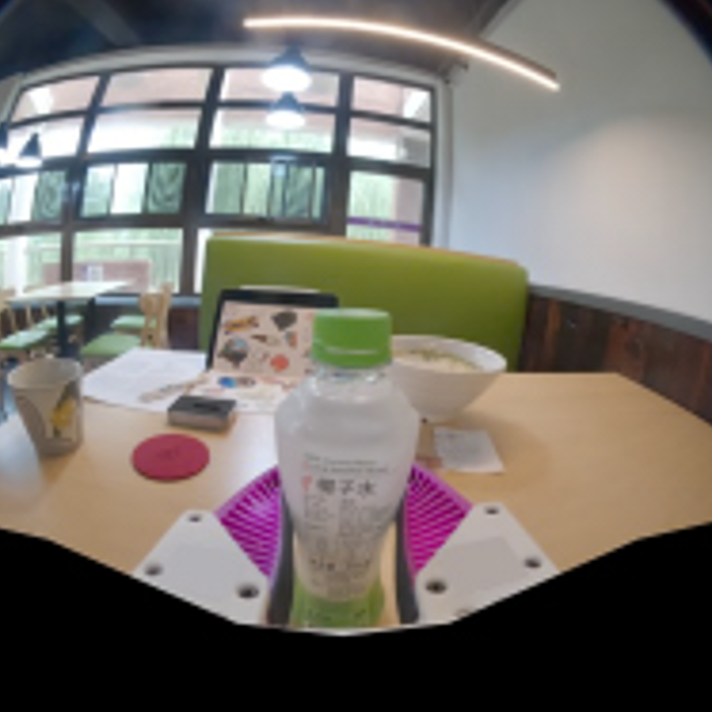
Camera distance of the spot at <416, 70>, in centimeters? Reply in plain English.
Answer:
The distance from the camera to the spot at <416, 70> is 231.9 centimeters.
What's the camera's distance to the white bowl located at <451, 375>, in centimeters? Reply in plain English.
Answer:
The range from the camera to the white bowl located at <451, 375> is 39.4 centimeters.
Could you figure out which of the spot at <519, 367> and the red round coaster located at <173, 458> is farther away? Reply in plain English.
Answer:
Comparing the red round coaster located at <173, 458> and the spot at <519, 367>, the more distant object is the spot at <519, 367>.
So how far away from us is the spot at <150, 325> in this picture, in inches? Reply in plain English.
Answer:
Relative to the camera, the spot at <150, 325> sits at a depth of 65.2 inches.
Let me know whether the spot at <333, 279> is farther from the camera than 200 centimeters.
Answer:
no
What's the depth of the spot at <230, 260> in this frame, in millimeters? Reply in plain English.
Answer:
Measured from the camera, the spot at <230, 260> is 1129 millimeters away.
